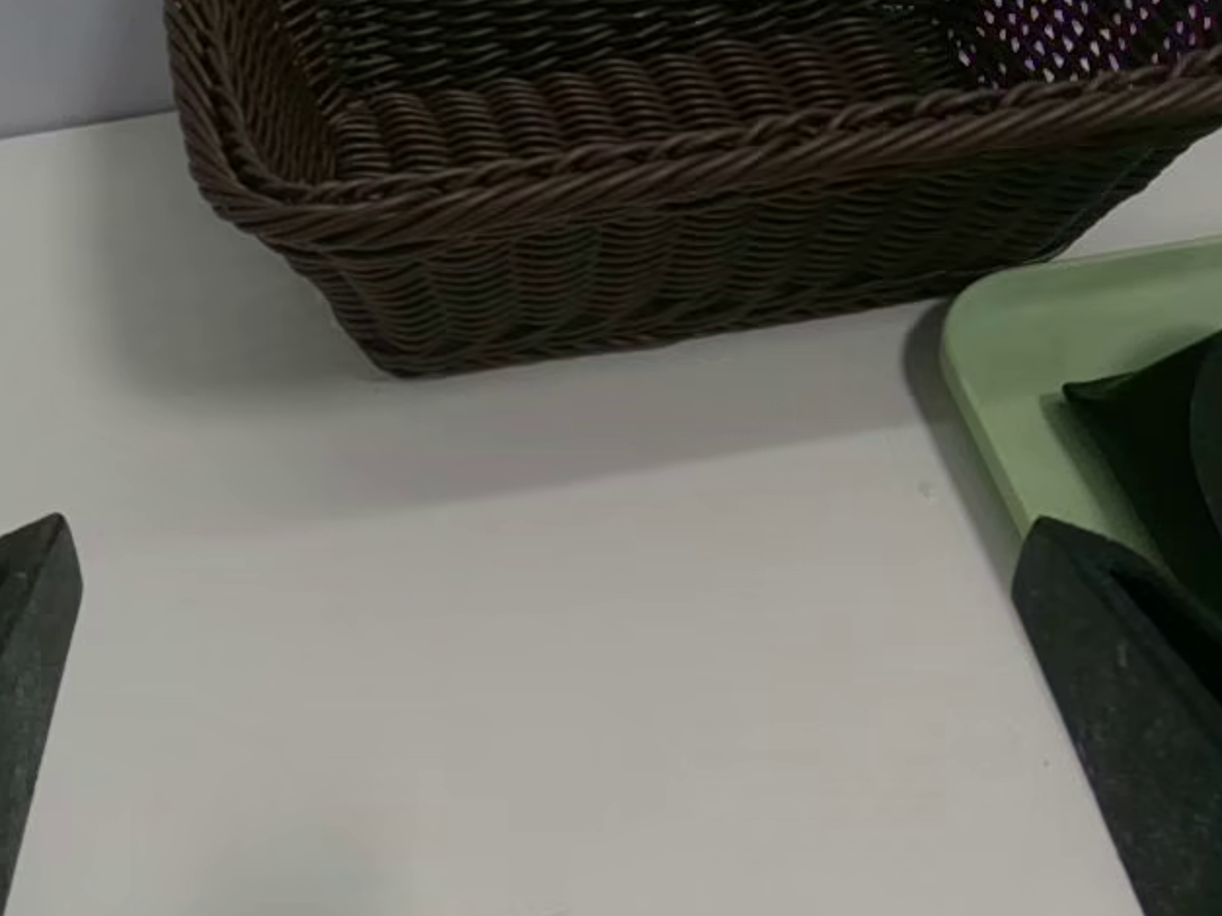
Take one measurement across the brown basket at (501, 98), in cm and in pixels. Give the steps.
Actual size ~ 25.7 cm
Edges: (186, 135), (1201, 135)
Size in pixels = 1201 - 186 = 1015 px
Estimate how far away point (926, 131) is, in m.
0.297
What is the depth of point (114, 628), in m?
0.362
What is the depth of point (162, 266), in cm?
44.0
